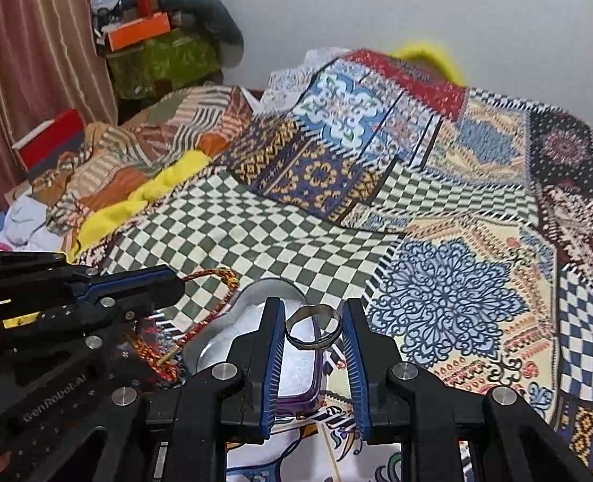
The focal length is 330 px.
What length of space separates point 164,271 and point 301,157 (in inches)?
11.94

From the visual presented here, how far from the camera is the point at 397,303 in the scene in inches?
9.80

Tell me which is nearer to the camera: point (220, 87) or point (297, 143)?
point (297, 143)

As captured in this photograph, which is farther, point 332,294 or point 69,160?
point 69,160

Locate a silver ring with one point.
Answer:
(312, 328)

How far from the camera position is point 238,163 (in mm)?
406

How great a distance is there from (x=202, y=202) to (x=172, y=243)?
0.067m

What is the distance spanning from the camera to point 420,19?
3.195ft

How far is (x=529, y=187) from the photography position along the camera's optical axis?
0.389 metres

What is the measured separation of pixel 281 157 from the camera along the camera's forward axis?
1.388 feet

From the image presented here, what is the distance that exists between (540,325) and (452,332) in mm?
80

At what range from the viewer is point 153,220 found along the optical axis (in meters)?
0.339

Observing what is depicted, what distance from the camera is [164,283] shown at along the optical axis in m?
0.163

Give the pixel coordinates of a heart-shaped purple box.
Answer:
[240,328]

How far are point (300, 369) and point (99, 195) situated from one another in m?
0.668

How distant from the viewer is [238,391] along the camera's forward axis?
7.7 cm

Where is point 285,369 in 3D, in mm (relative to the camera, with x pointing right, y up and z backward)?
(-8, -86, -208)

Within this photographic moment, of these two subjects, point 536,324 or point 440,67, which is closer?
point 536,324

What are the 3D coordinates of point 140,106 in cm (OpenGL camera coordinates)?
(-80.9, 68.2, -145.1)
